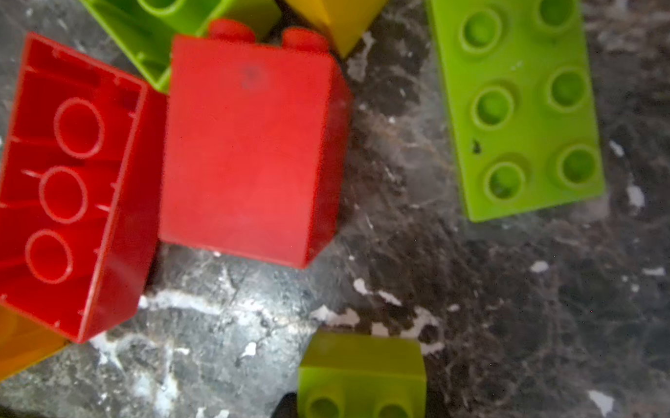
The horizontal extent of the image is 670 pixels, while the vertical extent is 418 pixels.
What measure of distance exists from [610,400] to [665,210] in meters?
0.051

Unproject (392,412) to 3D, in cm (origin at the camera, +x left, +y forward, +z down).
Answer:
(-1.4, 7.7, 4.6)

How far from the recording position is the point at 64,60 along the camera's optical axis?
88 millimetres

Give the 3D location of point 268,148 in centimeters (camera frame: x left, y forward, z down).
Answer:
(1.2, 6.5, -1.1)

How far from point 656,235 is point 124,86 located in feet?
0.452

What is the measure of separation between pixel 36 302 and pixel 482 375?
0.407 feet

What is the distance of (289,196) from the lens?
6.5 centimetres

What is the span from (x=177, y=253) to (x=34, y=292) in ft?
0.116

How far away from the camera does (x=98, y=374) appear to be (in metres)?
0.115

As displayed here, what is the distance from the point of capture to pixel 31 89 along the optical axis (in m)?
0.085

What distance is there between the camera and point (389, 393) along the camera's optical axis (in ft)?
0.250

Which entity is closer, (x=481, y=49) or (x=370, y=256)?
(x=481, y=49)

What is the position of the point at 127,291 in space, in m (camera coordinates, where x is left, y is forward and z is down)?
(0.058, 0.096, 0.022)

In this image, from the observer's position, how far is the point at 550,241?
0.280 feet

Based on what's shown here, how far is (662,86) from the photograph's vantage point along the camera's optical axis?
0.254 ft

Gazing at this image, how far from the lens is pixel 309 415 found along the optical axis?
0.077 meters

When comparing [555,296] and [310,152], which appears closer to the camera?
[310,152]

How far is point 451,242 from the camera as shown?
0.090 metres

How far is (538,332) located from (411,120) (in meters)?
0.066

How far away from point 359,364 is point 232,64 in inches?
2.71
